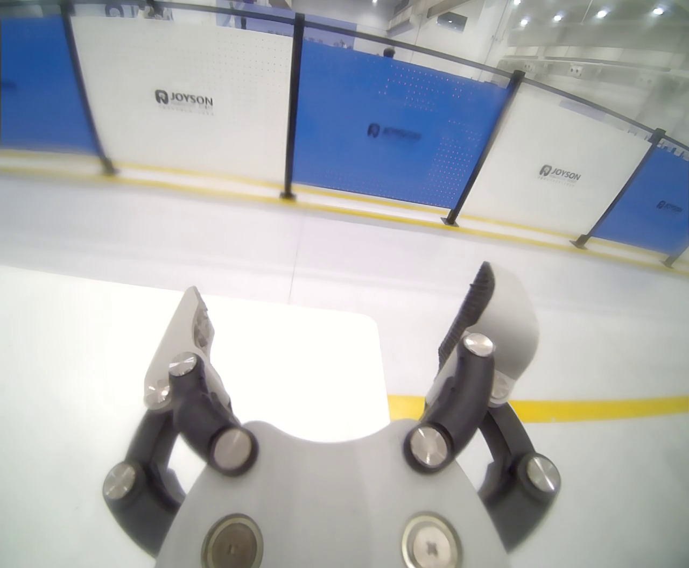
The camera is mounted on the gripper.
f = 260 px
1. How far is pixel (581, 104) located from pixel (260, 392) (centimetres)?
268.5 centimetres.
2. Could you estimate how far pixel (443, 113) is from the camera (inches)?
70.0 inches.
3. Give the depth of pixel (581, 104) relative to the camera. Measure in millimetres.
1706 millimetres.
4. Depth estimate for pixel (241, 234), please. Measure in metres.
1.650 metres.
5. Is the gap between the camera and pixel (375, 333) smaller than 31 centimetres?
No.
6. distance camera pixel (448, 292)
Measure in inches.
61.8 inches.
